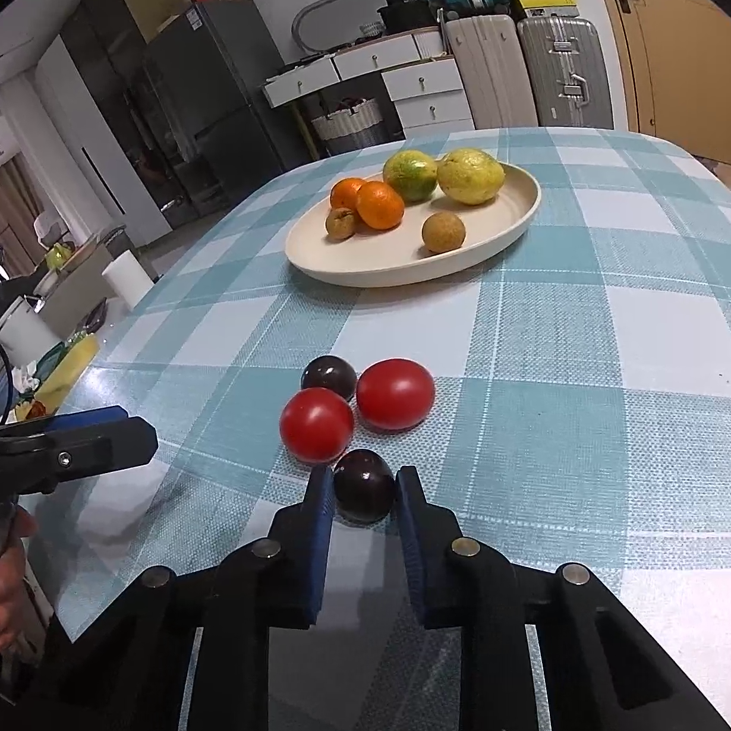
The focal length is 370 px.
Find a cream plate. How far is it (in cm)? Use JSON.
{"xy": [488, 249], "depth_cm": 18.6}
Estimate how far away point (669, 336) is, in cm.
13.6
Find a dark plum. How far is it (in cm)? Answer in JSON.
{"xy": [365, 485], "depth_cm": 11.5}
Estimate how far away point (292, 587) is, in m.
0.068
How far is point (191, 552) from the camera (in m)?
0.152
